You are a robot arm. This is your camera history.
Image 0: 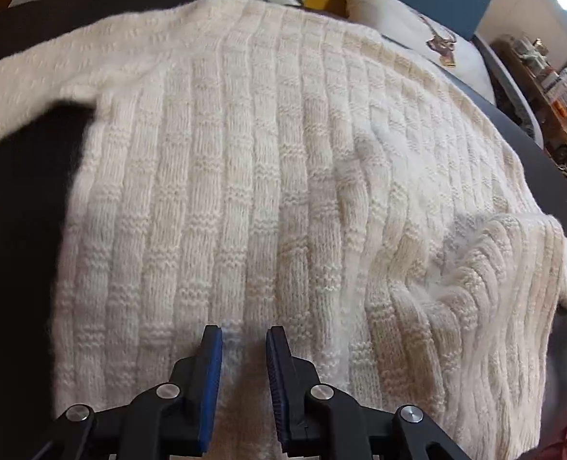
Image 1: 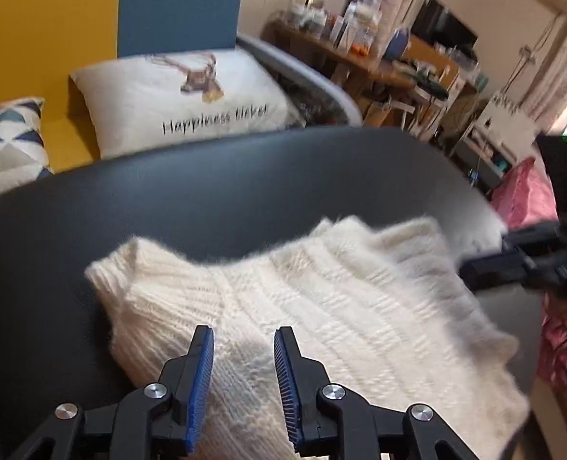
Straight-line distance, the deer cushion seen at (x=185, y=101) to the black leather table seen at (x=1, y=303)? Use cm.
52.3

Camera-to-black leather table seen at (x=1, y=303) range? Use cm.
14.0

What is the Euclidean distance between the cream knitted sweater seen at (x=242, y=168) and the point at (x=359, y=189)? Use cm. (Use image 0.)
6.2

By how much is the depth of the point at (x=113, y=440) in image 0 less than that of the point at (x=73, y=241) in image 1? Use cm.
14.3

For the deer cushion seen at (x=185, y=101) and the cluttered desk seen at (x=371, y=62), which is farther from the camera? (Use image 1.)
cluttered desk

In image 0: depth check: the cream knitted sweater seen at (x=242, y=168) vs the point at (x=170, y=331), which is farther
cream knitted sweater seen at (x=242, y=168)

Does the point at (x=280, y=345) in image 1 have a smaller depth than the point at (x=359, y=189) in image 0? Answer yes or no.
Yes.

